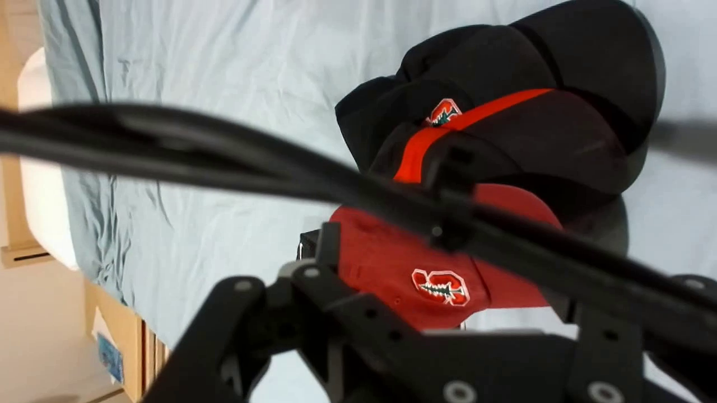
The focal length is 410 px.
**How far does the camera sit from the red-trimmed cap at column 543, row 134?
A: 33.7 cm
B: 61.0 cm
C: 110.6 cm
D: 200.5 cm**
A: 33.7 cm

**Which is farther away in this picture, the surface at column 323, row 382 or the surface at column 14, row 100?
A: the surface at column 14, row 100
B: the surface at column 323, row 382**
A: the surface at column 14, row 100

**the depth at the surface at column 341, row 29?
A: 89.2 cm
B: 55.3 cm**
B: 55.3 cm

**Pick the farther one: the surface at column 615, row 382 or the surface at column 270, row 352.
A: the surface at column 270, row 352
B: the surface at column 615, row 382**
A: the surface at column 270, row 352

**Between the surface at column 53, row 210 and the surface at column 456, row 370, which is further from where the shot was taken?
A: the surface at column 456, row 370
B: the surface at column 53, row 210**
B: the surface at column 53, row 210

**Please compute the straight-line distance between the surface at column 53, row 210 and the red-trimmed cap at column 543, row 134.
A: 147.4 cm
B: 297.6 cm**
A: 147.4 cm

